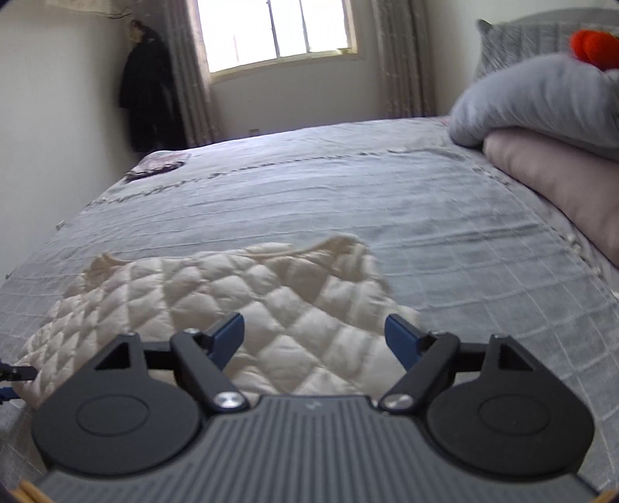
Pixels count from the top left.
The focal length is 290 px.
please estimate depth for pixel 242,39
Somewhere near 205 cm.
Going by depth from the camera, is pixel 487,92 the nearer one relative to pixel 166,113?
Yes.
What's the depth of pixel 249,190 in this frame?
I'd say 72 cm.
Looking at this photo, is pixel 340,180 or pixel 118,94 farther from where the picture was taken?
Pixel 118,94.
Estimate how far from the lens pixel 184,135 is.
It's roughly 222 cm from the lens.
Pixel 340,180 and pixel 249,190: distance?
It's about 23 cm.
